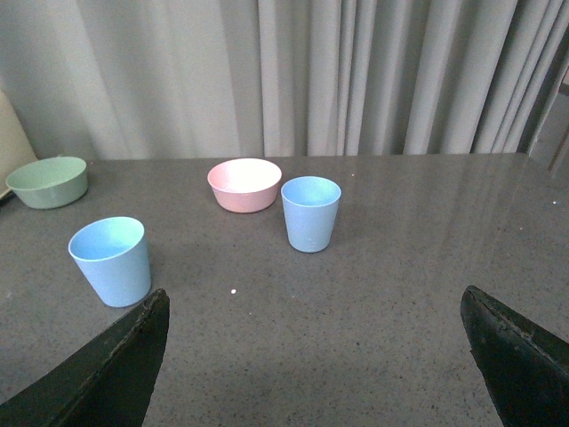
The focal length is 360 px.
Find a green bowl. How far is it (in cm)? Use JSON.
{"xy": [48, 189], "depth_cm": 55.5}
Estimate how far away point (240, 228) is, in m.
0.521
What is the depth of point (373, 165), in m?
0.697
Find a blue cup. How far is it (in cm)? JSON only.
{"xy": [311, 197], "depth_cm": 49.2}
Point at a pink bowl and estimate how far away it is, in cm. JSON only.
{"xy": [244, 184], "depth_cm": 62.4}
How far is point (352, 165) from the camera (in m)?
0.702
